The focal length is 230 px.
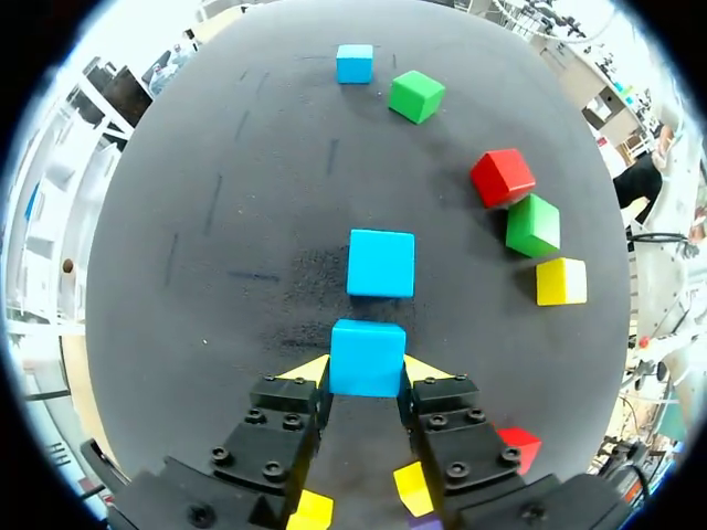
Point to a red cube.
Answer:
(521, 444)

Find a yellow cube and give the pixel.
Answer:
(310,511)

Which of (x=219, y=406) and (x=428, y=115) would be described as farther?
(x=428, y=115)

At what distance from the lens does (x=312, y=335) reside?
0.419 feet

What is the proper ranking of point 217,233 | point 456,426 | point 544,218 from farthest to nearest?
1. point 217,233
2. point 544,218
3. point 456,426

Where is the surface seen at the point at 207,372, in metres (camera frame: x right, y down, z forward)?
(-0.106, 0.069, 0.119)

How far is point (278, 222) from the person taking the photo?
137mm

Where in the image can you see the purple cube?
[428, 521]

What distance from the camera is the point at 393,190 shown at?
0.471ft

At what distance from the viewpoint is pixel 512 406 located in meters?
0.124

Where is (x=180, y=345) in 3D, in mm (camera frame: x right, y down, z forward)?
(-130, 53, 121)

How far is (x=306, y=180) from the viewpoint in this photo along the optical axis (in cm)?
14.2

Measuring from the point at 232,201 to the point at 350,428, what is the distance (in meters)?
0.169

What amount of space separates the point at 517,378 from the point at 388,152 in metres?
0.186

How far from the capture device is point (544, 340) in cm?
13.2

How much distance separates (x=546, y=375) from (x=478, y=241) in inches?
4.89

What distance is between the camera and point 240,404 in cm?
11.7

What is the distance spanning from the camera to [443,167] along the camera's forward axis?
0.148m

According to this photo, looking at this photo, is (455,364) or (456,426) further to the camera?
(455,364)

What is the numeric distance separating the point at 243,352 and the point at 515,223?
19.5 cm
